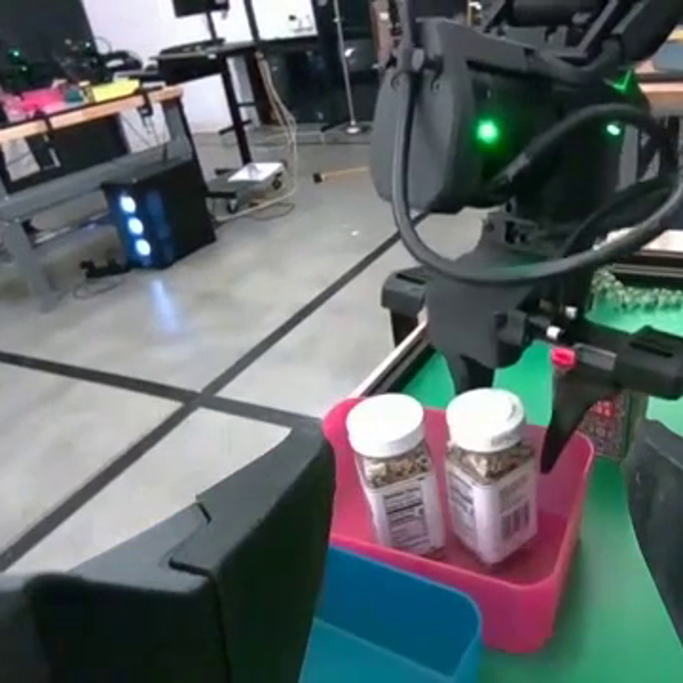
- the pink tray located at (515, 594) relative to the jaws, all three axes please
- right: 0.037 m, down: 0.168 m and forward: 0.151 m
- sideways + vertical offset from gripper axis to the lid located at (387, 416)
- left: 0.031 m and down: 0.114 m
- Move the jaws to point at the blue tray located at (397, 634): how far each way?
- left: 0.024 m and down: 0.218 m
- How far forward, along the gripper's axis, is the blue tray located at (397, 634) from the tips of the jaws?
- 0.175 m
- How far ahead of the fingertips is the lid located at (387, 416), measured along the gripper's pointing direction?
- 0.245 m
